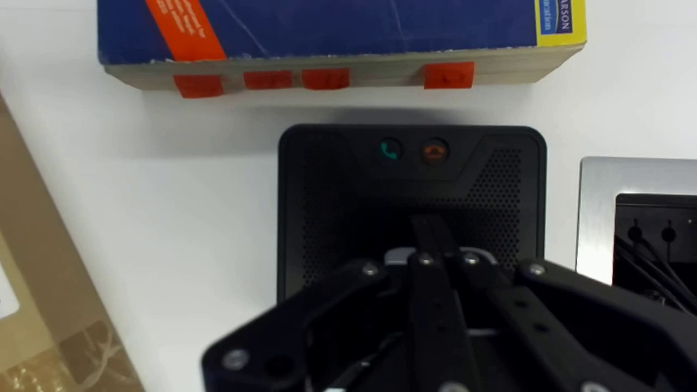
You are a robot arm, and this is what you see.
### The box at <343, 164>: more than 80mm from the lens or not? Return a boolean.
True

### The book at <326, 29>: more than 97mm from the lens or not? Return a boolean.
True

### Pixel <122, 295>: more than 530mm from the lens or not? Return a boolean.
False

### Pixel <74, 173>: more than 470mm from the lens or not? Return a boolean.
False

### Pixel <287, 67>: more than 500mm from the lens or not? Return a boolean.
False

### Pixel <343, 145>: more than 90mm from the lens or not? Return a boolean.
True

